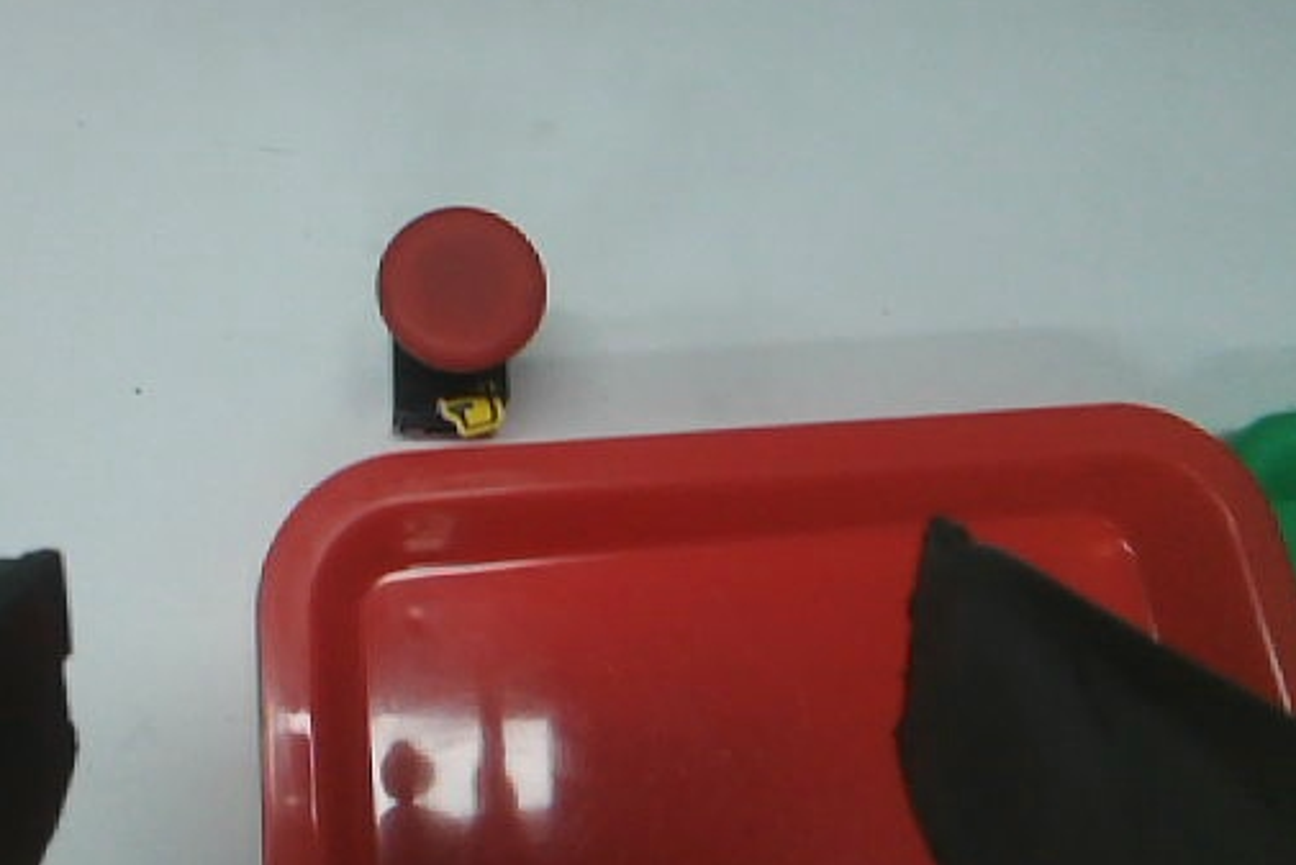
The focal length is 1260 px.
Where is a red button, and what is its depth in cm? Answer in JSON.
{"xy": [460, 281], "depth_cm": 28.3}
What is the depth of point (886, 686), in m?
0.336
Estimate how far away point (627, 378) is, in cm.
35.8
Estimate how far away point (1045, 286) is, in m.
0.382
